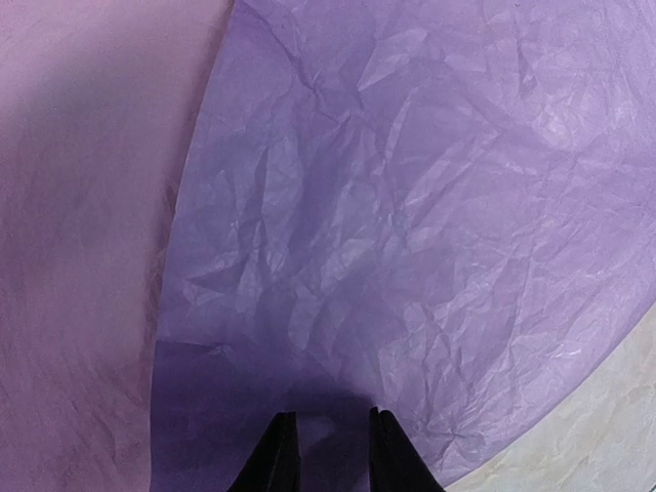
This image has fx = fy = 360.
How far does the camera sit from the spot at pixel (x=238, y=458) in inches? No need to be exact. The spot at pixel (x=238, y=458) sits about 4 in away.
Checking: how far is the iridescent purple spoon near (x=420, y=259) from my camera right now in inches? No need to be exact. I can't spot any iridescent purple spoon.
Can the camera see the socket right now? nope
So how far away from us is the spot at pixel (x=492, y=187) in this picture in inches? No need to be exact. That's 4 in.
